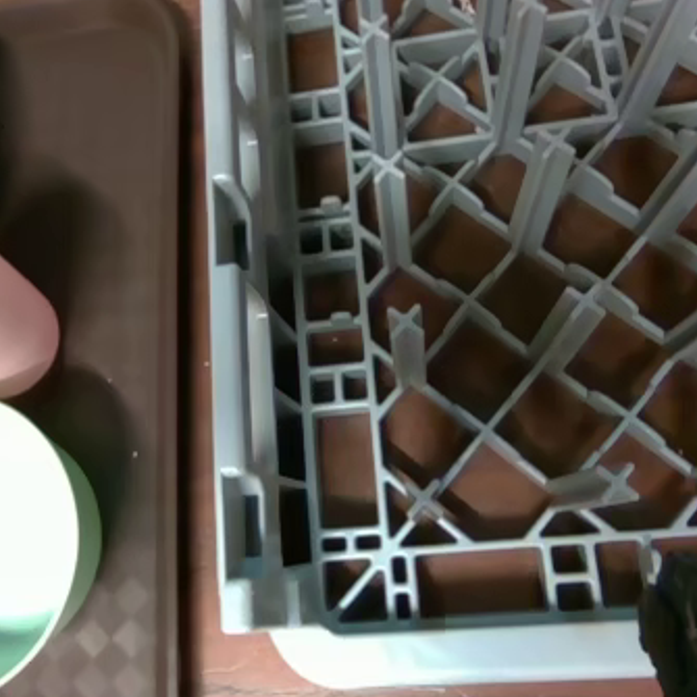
From the fingertips, how far forward (along the gripper axis) is the brown tray located at (157, 415)? Answer in a sentence. Answer: Along the gripper's pointing direction, the brown tray located at (157, 415) lies ahead of the fingertips by 199 millimetres.
how much do we shift the wrist sideways to center the fingers on the brown tray located at (157, 415)
Answer in a sentence. Answer: Laterally, the brown tray located at (157, 415) lies away from the gripper tips by 69 millimetres to the left.
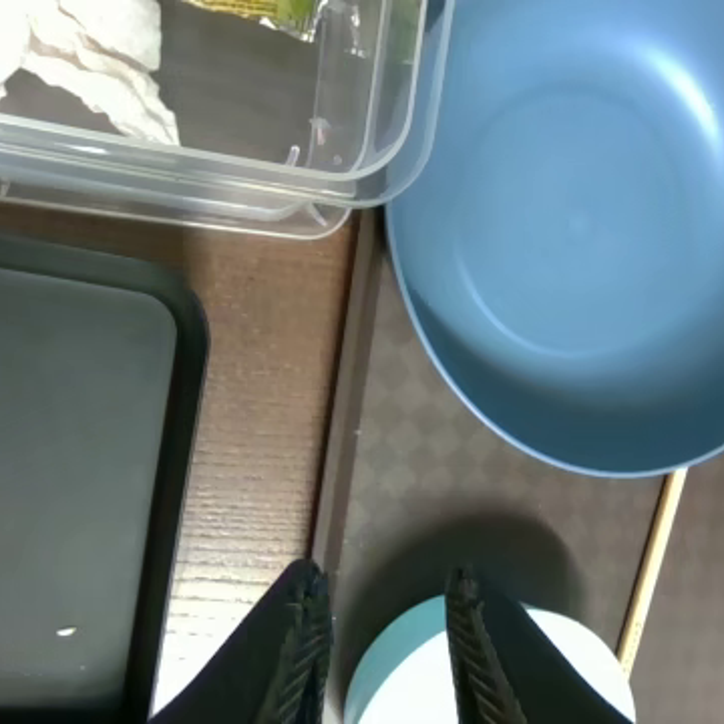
From the fingertips, how far forward (along the gripper axis) is the crumpled white tissue located at (77, 59)? Answer in a sentence. Answer: Along the gripper's pointing direction, the crumpled white tissue located at (77, 59) lies ahead of the fingertips by 151 millimetres.
how much do we shift the wrist sideways to center the fingers on the crumpled white tissue located at (77, 59)
Answer in a sentence. Answer: Laterally, the crumpled white tissue located at (77, 59) lies away from the gripper tips by 94 millimetres to the left.
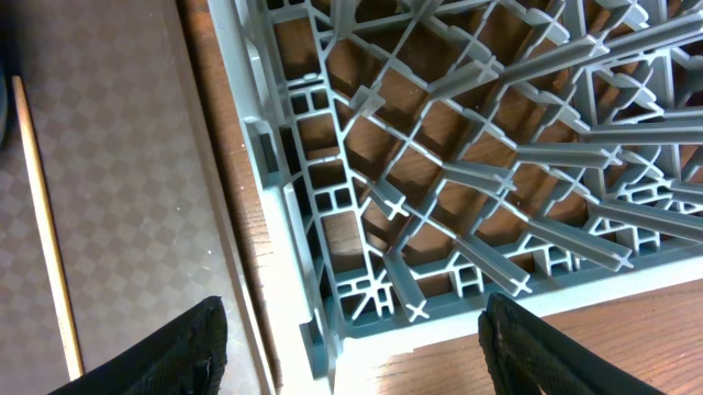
From the fingertips, how far forward (along the gripper axis) is the stick located at (45, 219)? Answer in a sentence. Answer: Along the gripper's pointing direction, the stick located at (45, 219) lies ahead of the fingertips by 146 millimetres.
how much do we shift the wrist sideways to center the fingers on the stick located at (45, 219)
Answer in a sentence. Answer: Laterally, the stick located at (45, 219) lies away from the gripper tips by 215 millimetres to the left.
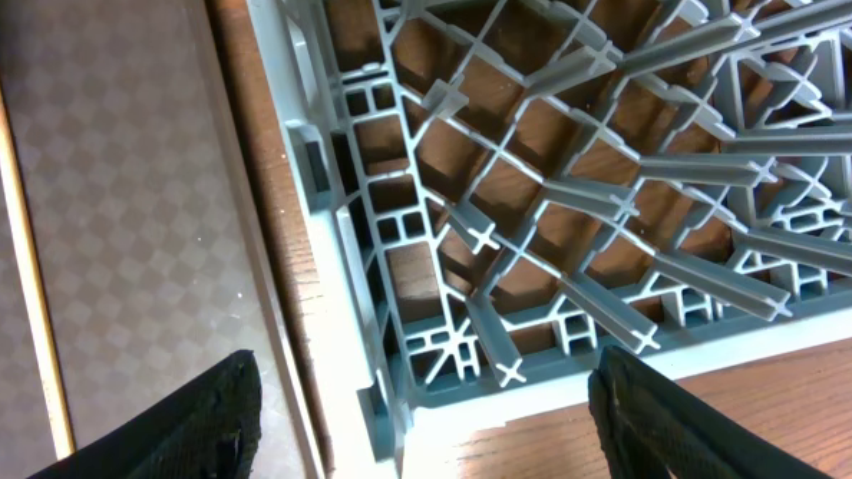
From the fingertips, how far forward (along the gripper axis) is the stick located at (29, 278)? Answer in a sentence. Answer: Along the gripper's pointing direction, the stick located at (29, 278) lies ahead of the fingertips by 142 millimetres.
how much do we shift the wrist sideways to center the fingers on the stick located at (29, 278)
Answer in a sentence. Answer: Laterally, the stick located at (29, 278) lies away from the gripper tips by 214 millimetres to the left.
